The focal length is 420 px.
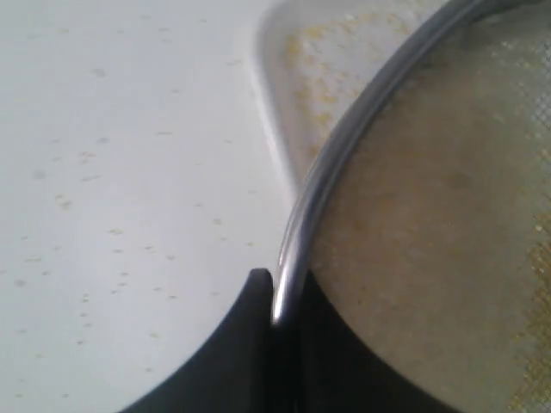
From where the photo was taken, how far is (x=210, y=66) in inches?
8.63

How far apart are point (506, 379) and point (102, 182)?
0.630 feet

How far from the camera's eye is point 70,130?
0.212 m

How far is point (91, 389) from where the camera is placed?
0.210m

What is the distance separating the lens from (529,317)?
6.07 inches

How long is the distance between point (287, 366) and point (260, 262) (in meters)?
0.127

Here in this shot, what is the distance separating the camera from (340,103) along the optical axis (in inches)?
8.69

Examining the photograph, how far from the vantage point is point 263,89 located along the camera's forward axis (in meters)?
0.217

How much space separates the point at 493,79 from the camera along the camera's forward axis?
0.143m

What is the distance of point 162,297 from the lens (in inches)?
8.40

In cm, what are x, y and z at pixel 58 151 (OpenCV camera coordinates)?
(-10.6, -1.8, 21.1)

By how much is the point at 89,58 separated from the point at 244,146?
89 millimetres

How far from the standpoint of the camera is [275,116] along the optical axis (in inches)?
8.54

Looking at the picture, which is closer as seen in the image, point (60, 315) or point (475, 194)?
point (475, 194)

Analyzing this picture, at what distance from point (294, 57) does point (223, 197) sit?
0.267ft

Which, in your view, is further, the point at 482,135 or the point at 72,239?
the point at 72,239

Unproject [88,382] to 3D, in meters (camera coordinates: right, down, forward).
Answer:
(-0.091, 0.095, 0.210)

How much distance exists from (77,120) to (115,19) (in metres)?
0.055

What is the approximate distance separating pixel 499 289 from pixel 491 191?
3.5cm

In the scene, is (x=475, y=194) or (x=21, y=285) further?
(x=21, y=285)

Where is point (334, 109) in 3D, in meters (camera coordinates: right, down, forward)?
(0.031, -0.041, 0.220)
